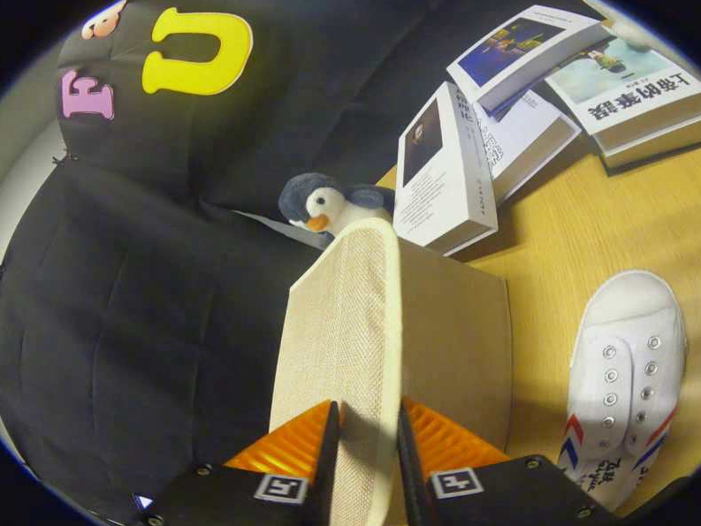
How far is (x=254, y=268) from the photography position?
3.358 feet

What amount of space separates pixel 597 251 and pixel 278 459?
10.82 inches

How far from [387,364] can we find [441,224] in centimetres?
18.7

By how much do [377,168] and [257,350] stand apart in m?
0.767

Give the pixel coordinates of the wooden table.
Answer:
[673, 230]

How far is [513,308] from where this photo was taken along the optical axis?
0.254 metres

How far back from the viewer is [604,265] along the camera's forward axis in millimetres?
172

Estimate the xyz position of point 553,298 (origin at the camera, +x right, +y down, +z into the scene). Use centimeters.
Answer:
(18.3, 3.3, 21.4)

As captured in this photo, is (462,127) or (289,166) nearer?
(462,127)

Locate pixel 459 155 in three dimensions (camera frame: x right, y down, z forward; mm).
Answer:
(109, -129, 264)

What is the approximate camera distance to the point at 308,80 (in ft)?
1.716

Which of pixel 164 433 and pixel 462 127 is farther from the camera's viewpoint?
pixel 164 433

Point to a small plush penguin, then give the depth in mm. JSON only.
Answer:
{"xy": [328, 205], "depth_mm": 421}

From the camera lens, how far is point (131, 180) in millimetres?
892

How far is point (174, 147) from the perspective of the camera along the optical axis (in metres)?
0.759

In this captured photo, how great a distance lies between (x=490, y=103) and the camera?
0.242 m

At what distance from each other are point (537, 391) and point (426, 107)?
18.28 inches

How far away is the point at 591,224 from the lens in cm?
19.1
